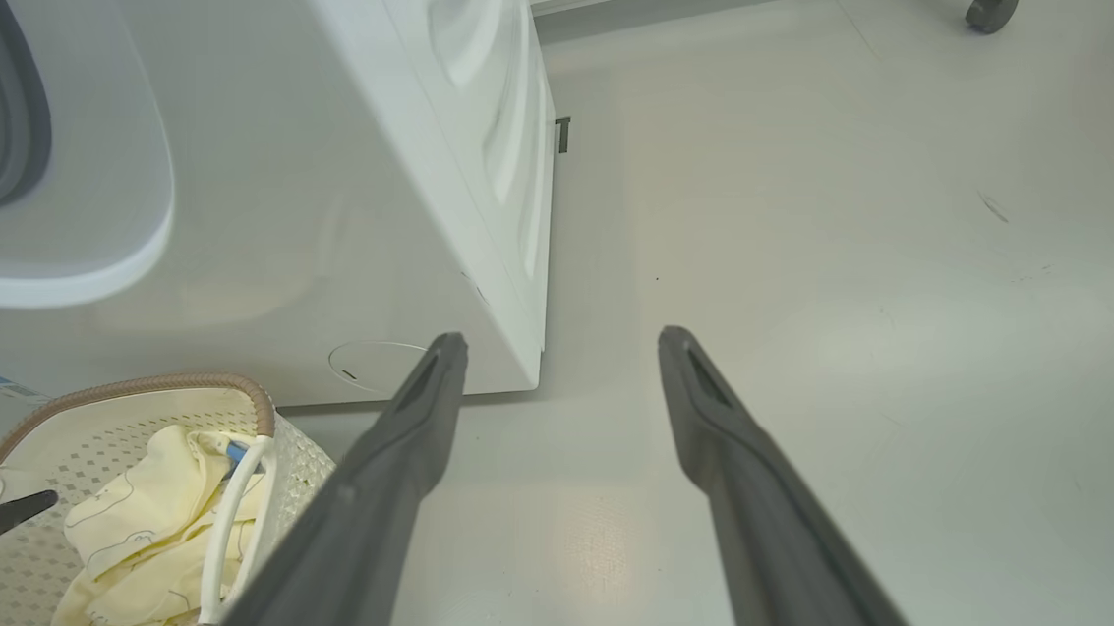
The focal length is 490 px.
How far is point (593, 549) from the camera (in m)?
0.362
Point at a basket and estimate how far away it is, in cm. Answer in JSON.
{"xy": [81, 438], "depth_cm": 40.4}
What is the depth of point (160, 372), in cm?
40.7
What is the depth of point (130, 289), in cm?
30.9
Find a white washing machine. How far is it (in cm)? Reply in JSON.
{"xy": [247, 132], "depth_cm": 20.4}
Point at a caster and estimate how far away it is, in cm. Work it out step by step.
Position in the image: (990, 11)
Opposite edges: (965, 16), (1014, 12)
Size in pixels = √((1014 − 965)² + (16 − 12)²) = 49 px
True size ≈ 5.7 cm
Depth = focal length × true size / size in pixels = 490 × 5.7 / 49 = 57.0 cm
